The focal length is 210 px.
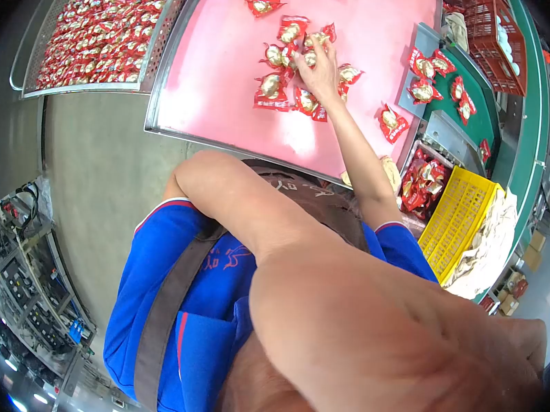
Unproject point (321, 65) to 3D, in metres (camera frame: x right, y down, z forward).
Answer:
(0.093, -0.282, 0.349)

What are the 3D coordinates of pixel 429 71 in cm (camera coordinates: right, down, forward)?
(47.0, -41.5, 41.6)

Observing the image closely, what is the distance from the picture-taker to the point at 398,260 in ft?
0.70

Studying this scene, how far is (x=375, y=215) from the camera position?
0.34 m

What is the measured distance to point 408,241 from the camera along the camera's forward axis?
10.02 inches

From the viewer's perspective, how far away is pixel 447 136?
1.654 feet

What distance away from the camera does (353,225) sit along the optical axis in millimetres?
235

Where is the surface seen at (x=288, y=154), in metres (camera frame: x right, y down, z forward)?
(0.040, -0.151, 0.612)

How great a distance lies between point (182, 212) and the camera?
21.2 cm

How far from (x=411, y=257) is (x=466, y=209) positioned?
2.071ft

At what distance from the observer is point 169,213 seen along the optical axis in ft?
0.70

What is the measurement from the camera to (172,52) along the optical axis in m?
0.46

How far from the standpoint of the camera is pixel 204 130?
568 mm

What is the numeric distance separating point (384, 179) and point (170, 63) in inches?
25.88
